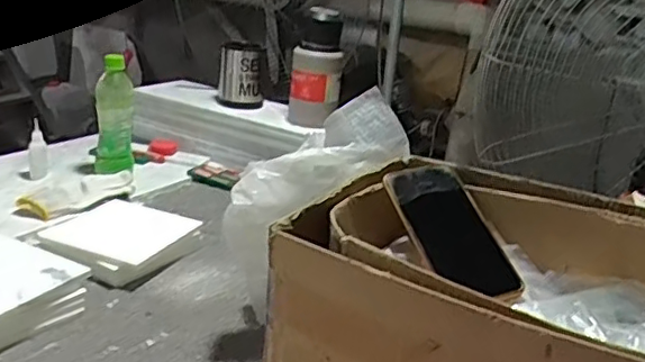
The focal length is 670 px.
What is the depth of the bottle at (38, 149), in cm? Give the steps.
Endpoints: (37, 118), (36, 180)
Real span ≈ 10.2 cm
Span in the image = √((37 − 36)² + (180 − 118)²) = 62 px
Distance = focal length × real span / span in the image = 670 × 10.2 / 62 = 110.2 cm
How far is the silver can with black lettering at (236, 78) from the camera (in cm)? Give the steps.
Endpoints: (239, 41), (239, 108)
Real span ≈ 13.0 cm
Span in the image = 108 − 41 = 67 px
Distance = focal length × real span / span in the image = 670 × 13.0 / 67 = 130.0 cm
